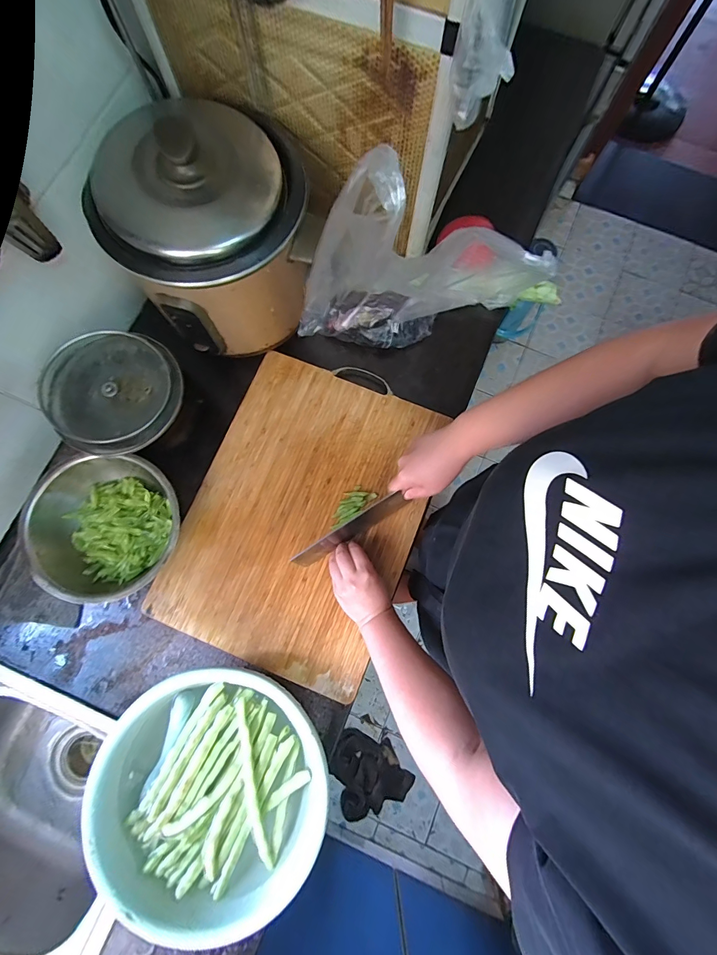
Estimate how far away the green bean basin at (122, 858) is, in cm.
45.9
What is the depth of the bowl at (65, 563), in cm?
52.7
